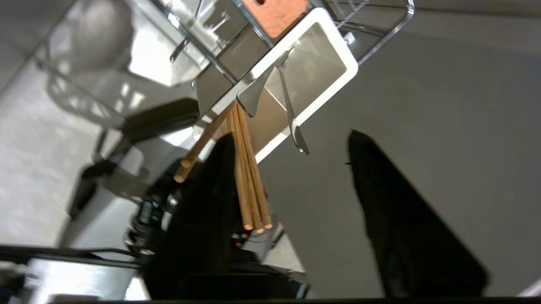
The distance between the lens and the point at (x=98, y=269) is 32.7 cm.
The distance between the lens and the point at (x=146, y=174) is 60.5 cm.
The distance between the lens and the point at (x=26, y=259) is 29.2 cm.
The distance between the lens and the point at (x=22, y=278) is 28.9 cm.
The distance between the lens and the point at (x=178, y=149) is 60.5 cm.
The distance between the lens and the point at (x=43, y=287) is 29.8 cm.
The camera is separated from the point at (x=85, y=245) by 62.1 cm.
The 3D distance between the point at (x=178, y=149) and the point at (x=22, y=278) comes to 35.2 cm.
